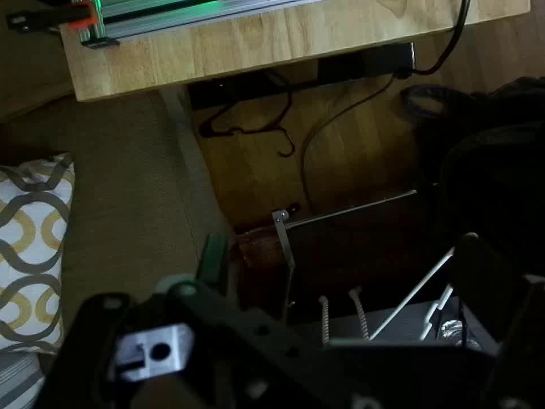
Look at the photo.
depth of the spot at pixel x=139, y=137
A) 1 foot
B) 4 feet
C) 3 feet
D) 2 feet
C) 3 feet
Which of these two is further from the camera: the spot at pixel x=297, y=130, the spot at pixel x=139, y=298?
A) the spot at pixel x=297, y=130
B) the spot at pixel x=139, y=298
A) the spot at pixel x=297, y=130
Do you think the spot at pixel x=49, y=268 or the spot at pixel x=267, y=126 is closer to the camera?
A) the spot at pixel x=267, y=126
B) the spot at pixel x=49, y=268
B) the spot at pixel x=49, y=268
Depth reading at the spot at pixel x=198, y=157?
A) 6 feet
B) 4 feet
B) 4 feet
